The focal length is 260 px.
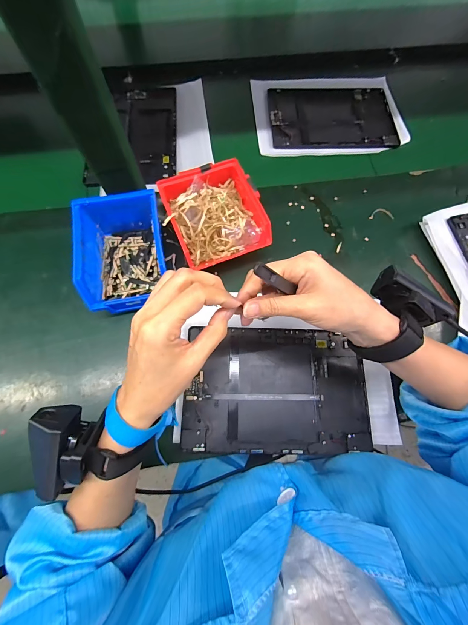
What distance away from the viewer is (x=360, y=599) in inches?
6.48

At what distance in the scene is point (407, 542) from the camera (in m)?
0.186

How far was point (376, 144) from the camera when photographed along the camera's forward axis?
1.593 ft

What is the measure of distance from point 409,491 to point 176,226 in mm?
362

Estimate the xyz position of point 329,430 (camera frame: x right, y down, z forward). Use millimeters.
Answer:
(121, 148, 331)

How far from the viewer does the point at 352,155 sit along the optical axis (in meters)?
0.474

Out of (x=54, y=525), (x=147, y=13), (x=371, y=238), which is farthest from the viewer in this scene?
(x=147, y=13)

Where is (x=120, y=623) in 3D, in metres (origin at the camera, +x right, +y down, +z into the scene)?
(-0.080, 0.218, 0.184)

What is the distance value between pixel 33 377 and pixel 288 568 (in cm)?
35.4

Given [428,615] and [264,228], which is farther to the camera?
[264,228]

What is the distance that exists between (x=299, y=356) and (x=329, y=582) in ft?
0.715

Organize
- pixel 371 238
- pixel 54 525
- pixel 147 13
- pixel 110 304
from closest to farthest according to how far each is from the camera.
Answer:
pixel 54 525, pixel 110 304, pixel 371 238, pixel 147 13

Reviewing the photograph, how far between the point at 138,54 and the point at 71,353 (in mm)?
892

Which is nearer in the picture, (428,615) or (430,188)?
(428,615)

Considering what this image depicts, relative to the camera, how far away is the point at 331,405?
33.9 cm

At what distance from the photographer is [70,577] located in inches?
8.18

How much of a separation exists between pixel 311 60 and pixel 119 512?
0.841 meters

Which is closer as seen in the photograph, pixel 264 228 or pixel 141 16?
pixel 264 228

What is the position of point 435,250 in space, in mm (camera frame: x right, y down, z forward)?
(310, -95, 405)

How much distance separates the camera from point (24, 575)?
8.14 inches

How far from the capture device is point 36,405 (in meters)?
0.329

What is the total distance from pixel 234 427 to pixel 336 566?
161mm

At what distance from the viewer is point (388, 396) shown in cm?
34.2
